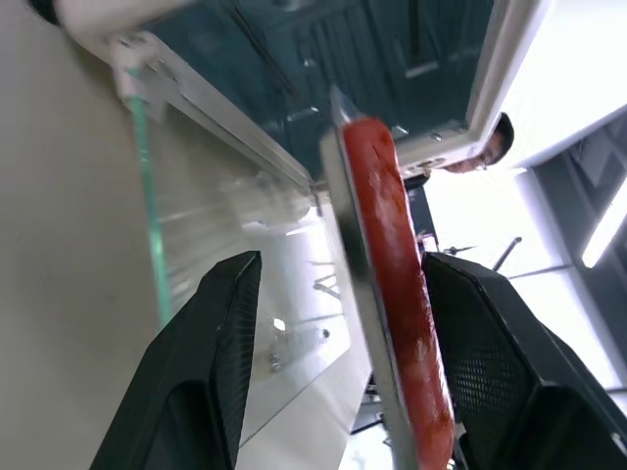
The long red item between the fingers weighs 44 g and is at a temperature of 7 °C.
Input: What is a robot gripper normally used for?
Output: It is used to grasp, hold and move objects.
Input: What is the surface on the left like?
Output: A smooth, pale, plain surface
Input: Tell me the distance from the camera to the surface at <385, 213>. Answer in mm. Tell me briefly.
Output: Estimated at 96 mm.
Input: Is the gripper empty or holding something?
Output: Holding something
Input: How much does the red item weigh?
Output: 44 g
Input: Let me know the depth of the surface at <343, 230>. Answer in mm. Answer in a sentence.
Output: That's 99 mm.
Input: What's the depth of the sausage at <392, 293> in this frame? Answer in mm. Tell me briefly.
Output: 91 mm from the camera.
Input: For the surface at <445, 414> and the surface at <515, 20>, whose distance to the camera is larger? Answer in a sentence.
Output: I'd go with the surface at <515, 20>.
